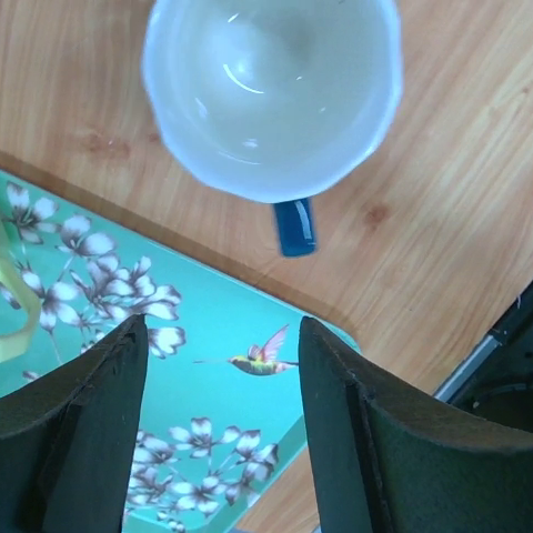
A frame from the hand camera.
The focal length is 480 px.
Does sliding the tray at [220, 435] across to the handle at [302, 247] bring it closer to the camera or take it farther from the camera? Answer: Closer
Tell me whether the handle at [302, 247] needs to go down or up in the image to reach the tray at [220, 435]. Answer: Down
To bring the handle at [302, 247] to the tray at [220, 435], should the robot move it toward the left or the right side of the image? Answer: Left
